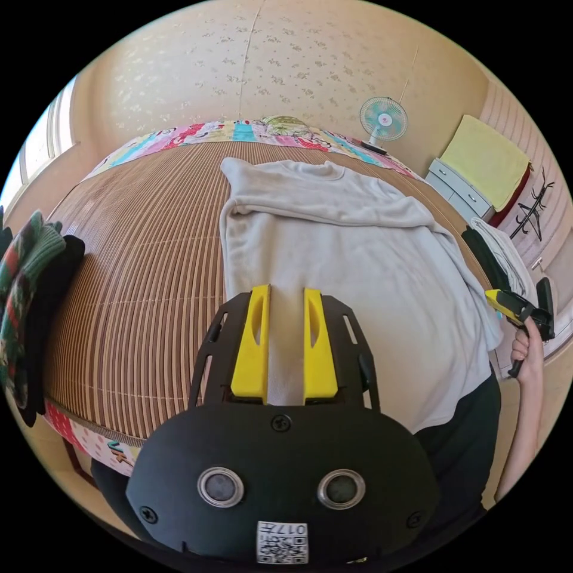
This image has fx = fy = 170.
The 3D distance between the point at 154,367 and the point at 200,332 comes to 71 mm.
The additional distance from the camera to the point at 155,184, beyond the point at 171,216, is 58 mm.
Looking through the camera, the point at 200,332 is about 176 mm away.
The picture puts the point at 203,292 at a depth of 203 mm.
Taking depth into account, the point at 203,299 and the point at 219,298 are 22 mm apart.
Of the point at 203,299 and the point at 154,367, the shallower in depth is the point at 154,367.
